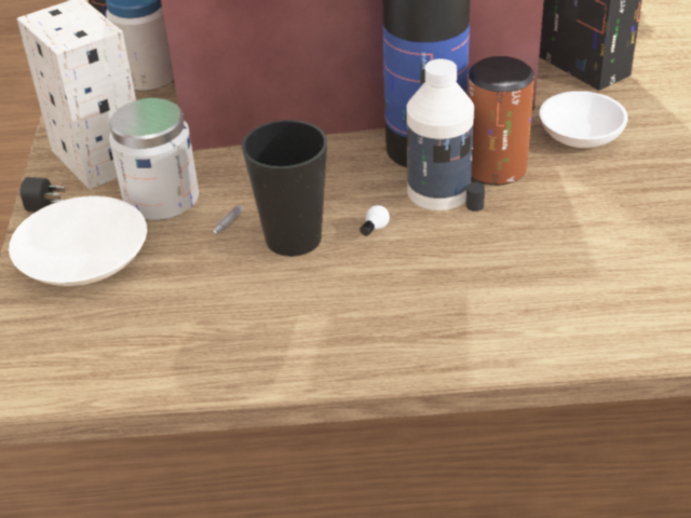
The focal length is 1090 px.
The actual distance between the jar seen at [153, 158] and the bowl seen at [583, 119] is close to 48.7 cm.
The camera is separated from the plug seen at [39, 193] by 111.7 cm.
The bowl seen at [583, 119] sits 122.8 cm from the camera.
